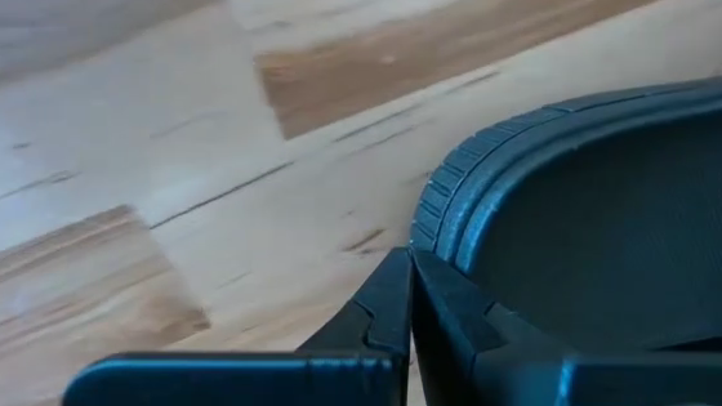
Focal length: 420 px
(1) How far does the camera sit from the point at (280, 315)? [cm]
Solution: That's 12.6 cm.
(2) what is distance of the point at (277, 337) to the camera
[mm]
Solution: Depth: 129 mm.
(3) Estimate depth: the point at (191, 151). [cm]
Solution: That's 10.0 cm.
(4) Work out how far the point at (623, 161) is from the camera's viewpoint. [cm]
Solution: Its depth is about 12.4 cm.
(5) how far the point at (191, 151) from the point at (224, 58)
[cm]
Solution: 2.3 cm or so.
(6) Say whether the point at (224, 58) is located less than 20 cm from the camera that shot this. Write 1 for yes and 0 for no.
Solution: 1
